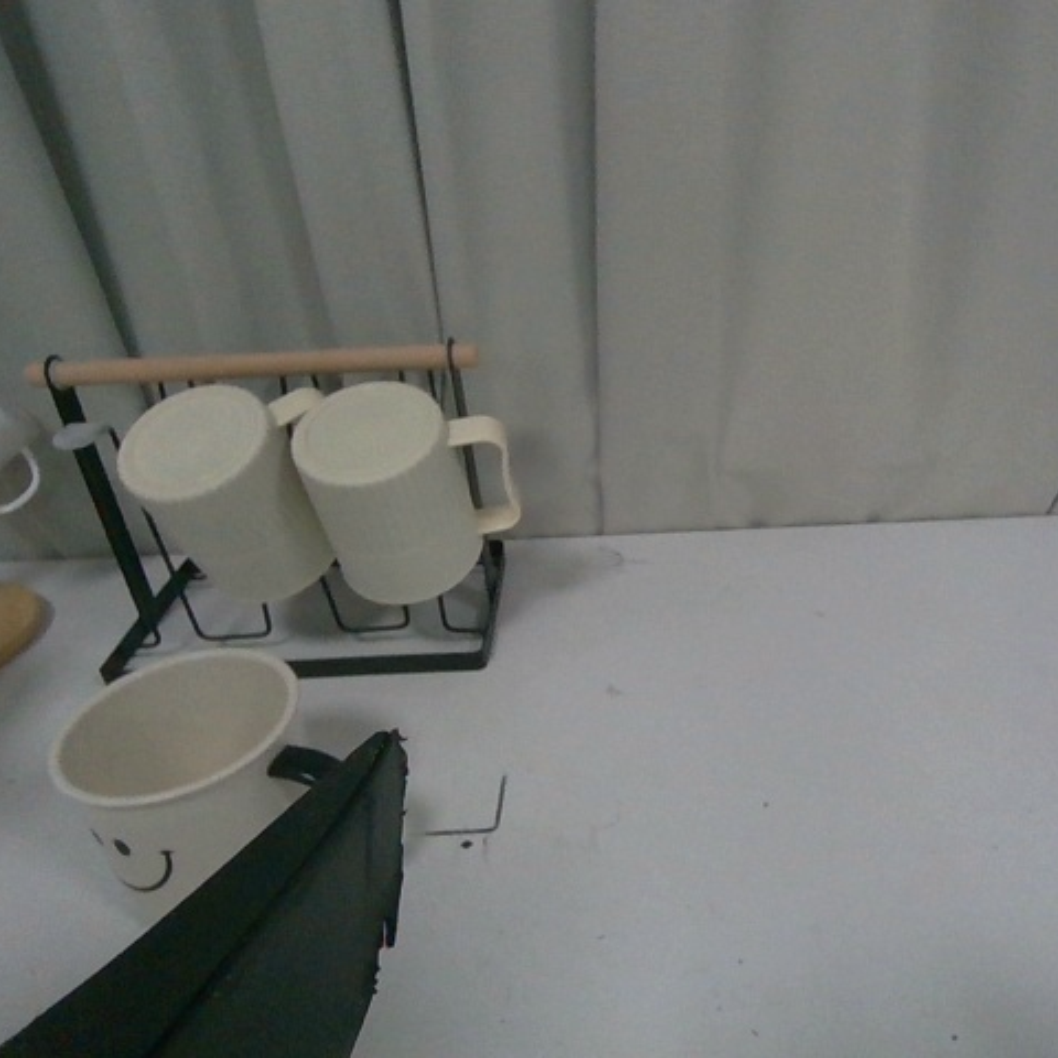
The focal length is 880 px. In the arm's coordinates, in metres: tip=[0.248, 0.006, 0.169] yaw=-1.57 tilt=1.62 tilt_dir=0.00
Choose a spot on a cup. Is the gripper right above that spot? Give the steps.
Cup: pixel (173, 763)
Going straight down, the gripper lands: below the picture
Error right in the picture ≈ -0.232 m
Error up in the picture ≈ 0.221 m
Picture right, in the arm's axes = (cos(yaw), sin(yaw)) = (cos(-1.57), sin(-1.57)) = (0.001, -1.000)
Picture up, in the arm's axes = (-sin(yaw), cos(yaw)) = (1.000, 0.001)
Move = error right · picture right + error up · picture up = -0.232 · (0.001, -1.000) + 0.221 · (1.000, 0.001) = (0.221, 0.232) m
New position = tip + move = (0.248, 0.006) + (0.221, 0.232) = (0.469, 0.238) m
Length of the move = √(0.221² + 0.232²) = 0.320 m
Lined up (within 0.02 m)? 0.320 ≥ 0.02, so no
